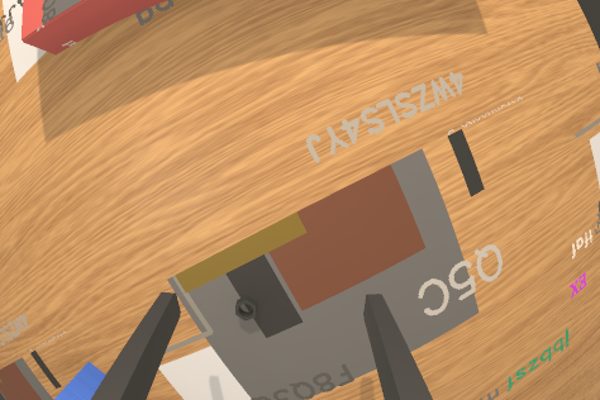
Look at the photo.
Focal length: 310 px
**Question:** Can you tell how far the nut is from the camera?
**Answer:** Around 14.3 cm.

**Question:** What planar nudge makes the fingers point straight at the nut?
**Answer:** Left by 1.4 cm; down by 2.3 cm.

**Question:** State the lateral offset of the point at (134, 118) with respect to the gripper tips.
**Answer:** Left by 6.5 cm.

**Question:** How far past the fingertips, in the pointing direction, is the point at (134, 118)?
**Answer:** Around 4.5 cm.

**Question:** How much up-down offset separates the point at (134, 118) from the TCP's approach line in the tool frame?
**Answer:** Up by 6.7 cm.

